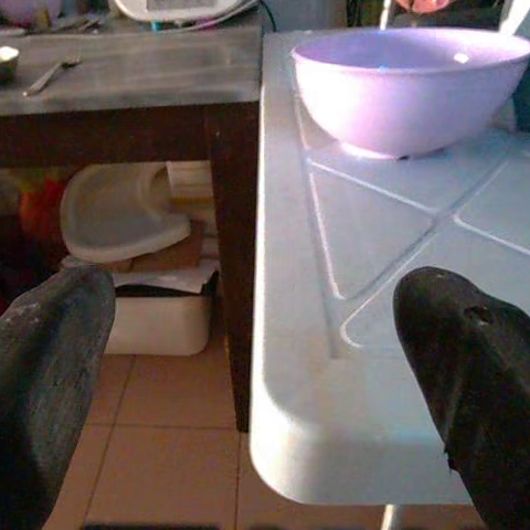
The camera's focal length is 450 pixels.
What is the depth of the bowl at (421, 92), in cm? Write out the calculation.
Physical size ≈ 12.0 cm
Edge pixels: (300, 95), (512, 91)
Size in pixels = √((512 - 300)² + (95 - 91)²) = 212 px
Distance = focal length × physical size / size in pixels = 450 × 12.0 / 212 = 25.5 cm
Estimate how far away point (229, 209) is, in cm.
59.4
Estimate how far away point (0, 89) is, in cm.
53.8
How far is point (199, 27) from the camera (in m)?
0.787
